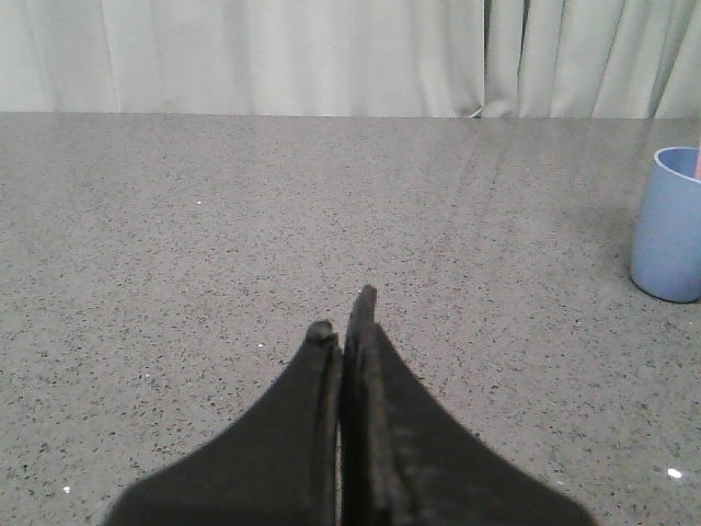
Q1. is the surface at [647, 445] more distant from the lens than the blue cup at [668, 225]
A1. no

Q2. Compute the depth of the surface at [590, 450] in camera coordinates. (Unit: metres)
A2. Measured from the camera, the surface at [590, 450] is 0.301 metres away.

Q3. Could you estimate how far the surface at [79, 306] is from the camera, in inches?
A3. The camera is separated from the surface at [79, 306] by 15.4 inches.

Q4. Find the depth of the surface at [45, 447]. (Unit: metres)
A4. The depth of the surface at [45, 447] is 0.289 metres.

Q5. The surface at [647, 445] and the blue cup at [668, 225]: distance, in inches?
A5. The blue cup at [668, 225] lies at a distance from the surface at [647, 445] of about 6.6 inches.

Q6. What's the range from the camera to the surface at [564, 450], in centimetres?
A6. From where the picture was taken, the surface at [564, 450] is about 30.1 centimetres away.

